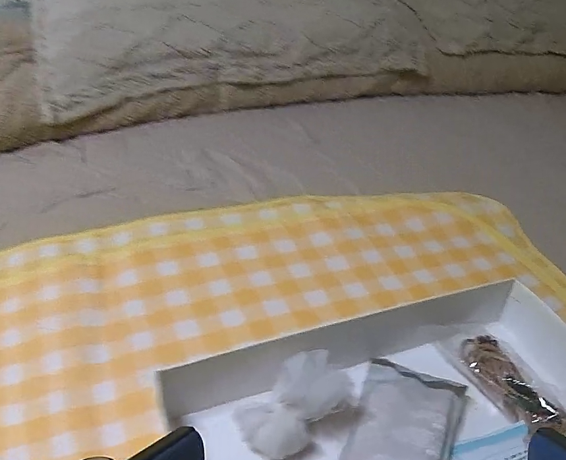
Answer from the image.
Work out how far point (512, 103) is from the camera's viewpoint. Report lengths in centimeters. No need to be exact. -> 97 cm
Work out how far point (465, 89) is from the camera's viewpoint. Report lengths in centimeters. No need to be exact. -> 97 cm
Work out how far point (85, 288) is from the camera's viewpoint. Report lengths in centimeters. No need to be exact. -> 42 cm
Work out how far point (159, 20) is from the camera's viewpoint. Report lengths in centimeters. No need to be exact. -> 74 cm
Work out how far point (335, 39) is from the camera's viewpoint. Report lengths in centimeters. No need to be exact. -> 84 cm
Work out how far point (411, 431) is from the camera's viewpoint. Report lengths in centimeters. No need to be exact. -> 29 cm
